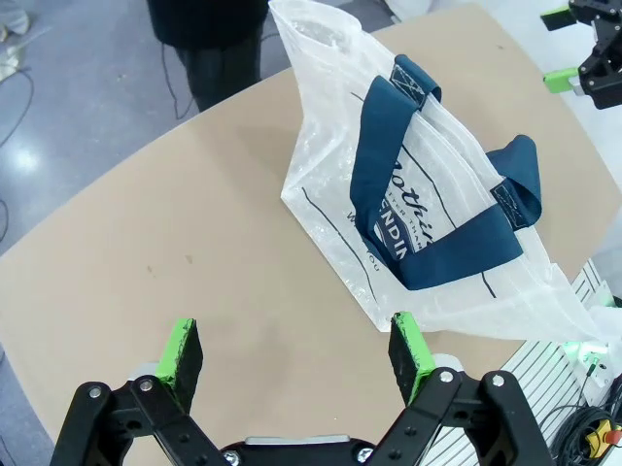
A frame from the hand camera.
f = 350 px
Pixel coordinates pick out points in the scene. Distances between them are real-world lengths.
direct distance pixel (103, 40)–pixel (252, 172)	178.2 cm
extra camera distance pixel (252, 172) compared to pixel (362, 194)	16.0 cm
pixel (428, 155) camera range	24.9 cm
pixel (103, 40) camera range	150.7 cm
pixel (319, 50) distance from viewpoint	25.9 cm
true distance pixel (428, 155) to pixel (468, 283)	11.7 cm
